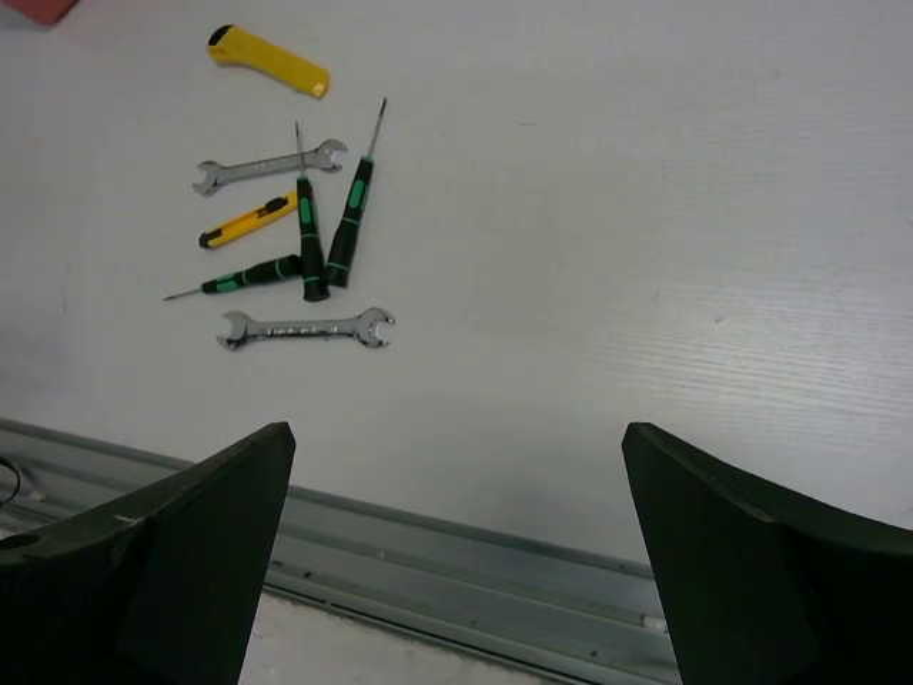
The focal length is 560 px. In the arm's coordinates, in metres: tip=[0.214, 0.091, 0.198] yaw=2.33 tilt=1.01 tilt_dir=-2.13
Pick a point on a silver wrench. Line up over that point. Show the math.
Silver wrench: at (360, 327)
Where the gripper would land: (585, 423)
Offset right in the picture ≈ -0.156 m
Offset up in the picture ≈ 0.068 m
Picture right, in the arm's axes = (cos(yaw), sin(yaw)) = (cos(2.33), sin(2.33)) = (-0.688, 0.725)
Picture up, in the arm's axes = (-sin(yaw), cos(yaw)) = (-0.725, -0.688)
Move = offset right · picture right + offset up · picture up = -0.156 · (-0.688, 0.725) + 0.068 · (-0.725, -0.688) = (0.058, -0.160) m
Goal = tip + move = (0.214, 0.091) + (0.058, -0.160) = (0.272, -0.069) m
Distance to move = √(0.058² + (-0.160)²) = 0.170 m
Lined up before moving (within 0.02 m)? 0.170 ≥ 0.02, so no
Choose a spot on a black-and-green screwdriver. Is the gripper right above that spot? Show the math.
Black-and-green screwdriver: at (287, 267)
Where the gripper would land: (585, 423)
Offset right in the picture ≈ -0.214 m
Offset up in the picture ≈ 0.116 m
Picture right, in the arm's axes = (cos(yaw), sin(yaw)) = (cos(2.33), sin(2.33)) = (-0.688, 0.725)
Picture up, in the arm's axes = (-sin(yaw), cos(yaw)) = (-0.725, -0.688)
Move = offset right · picture right + offset up · picture up = -0.214 · (-0.688, 0.725) + 0.116 · (-0.725, -0.688) = (0.063, -0.235) m
Goal = tip + move = (0.214, 0.091) + (0.063, -0.235) = (0.277, -0.144) m
Distance to move = √(0.063² + (-0.235)²) = 0.243 m
Lined up (within 0.02 m)? 0.243 ≥ 0.02, so no
